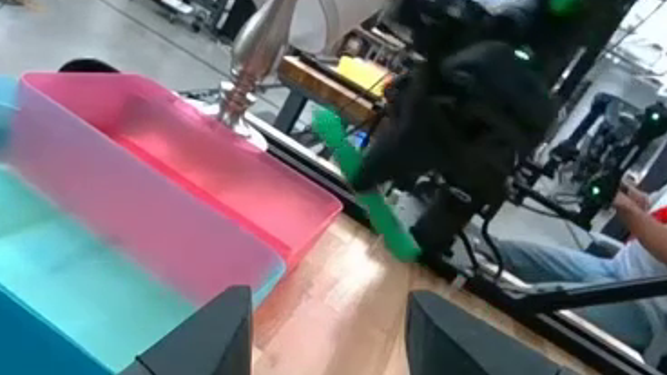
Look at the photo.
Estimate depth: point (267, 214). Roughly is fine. 59cm
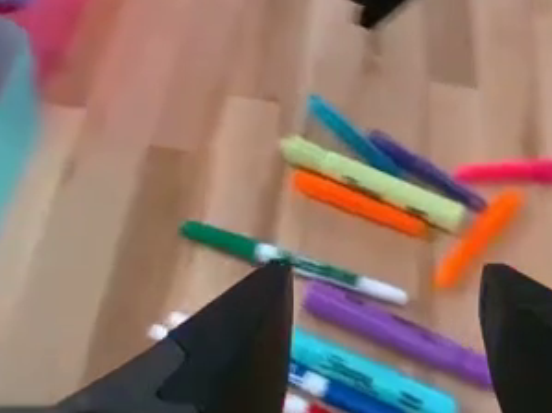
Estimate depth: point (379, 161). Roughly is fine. 39cm
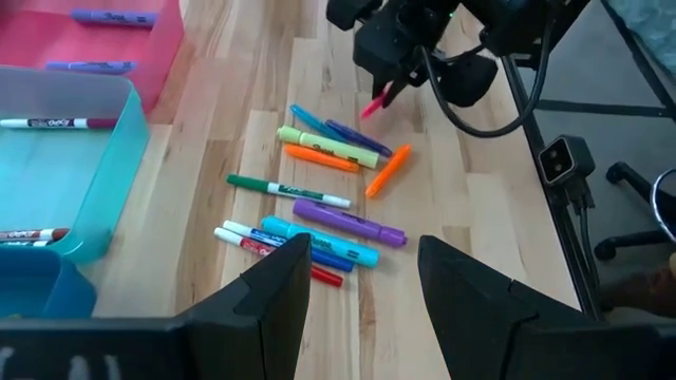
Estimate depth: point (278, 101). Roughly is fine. 44cm
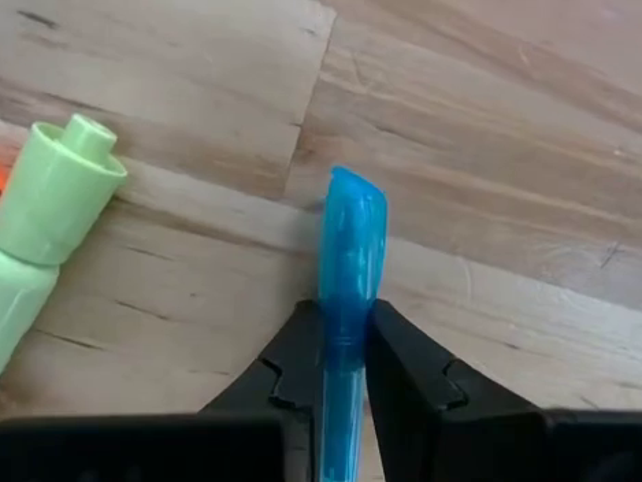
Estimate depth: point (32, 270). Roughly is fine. 8cm
